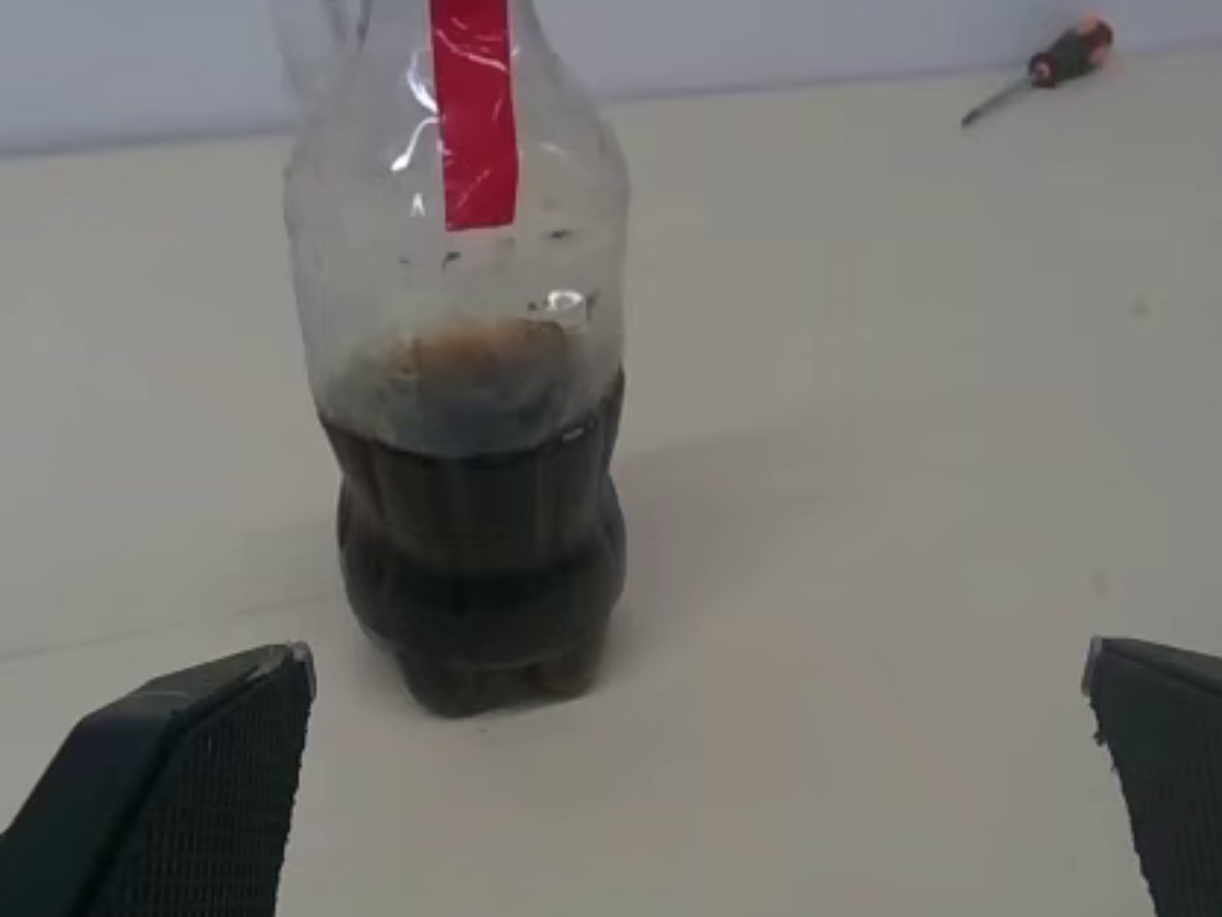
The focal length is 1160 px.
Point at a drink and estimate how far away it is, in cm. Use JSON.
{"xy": [482, 561], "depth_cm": 22.7}
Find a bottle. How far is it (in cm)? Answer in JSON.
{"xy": [455, 186], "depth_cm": 19.2}
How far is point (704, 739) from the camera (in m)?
0.24
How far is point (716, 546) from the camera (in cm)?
29.4
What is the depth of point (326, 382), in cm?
21.5
